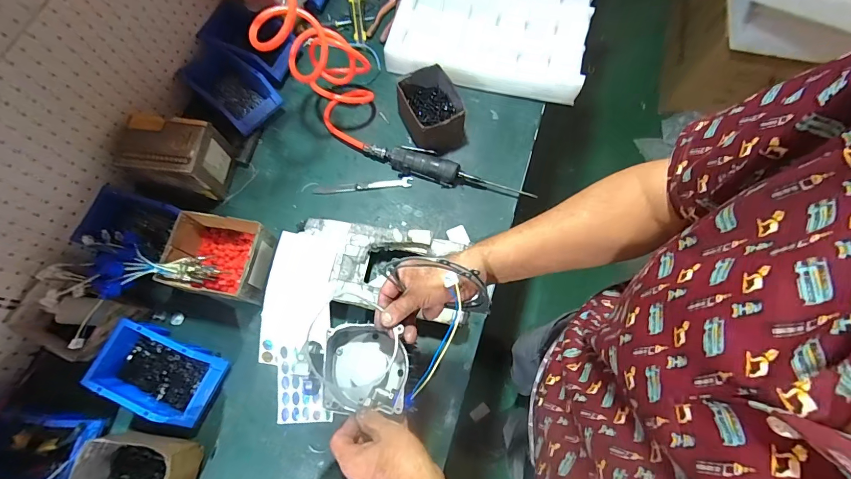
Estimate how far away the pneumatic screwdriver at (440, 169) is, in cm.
81.0
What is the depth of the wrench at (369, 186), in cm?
81.5
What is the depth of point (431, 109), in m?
0.770
